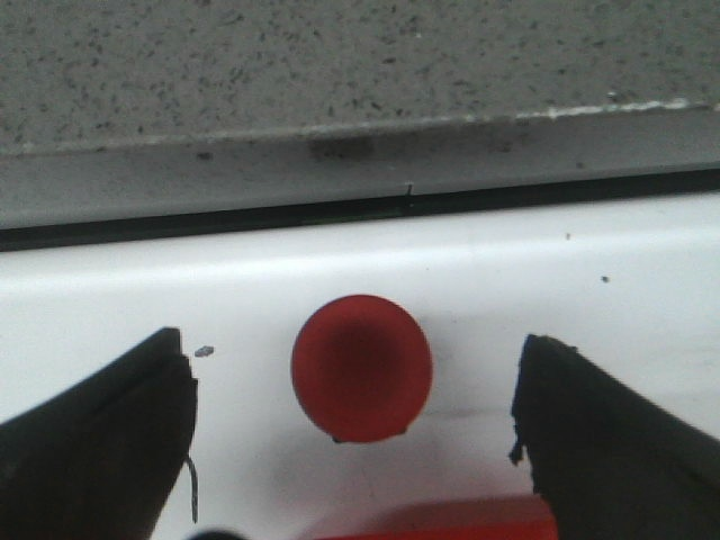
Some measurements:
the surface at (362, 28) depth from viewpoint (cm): 15.6
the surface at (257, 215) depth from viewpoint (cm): 23.9
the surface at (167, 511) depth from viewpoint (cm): 20.3
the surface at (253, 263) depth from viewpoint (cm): 23.5
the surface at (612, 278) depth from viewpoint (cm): 23.3
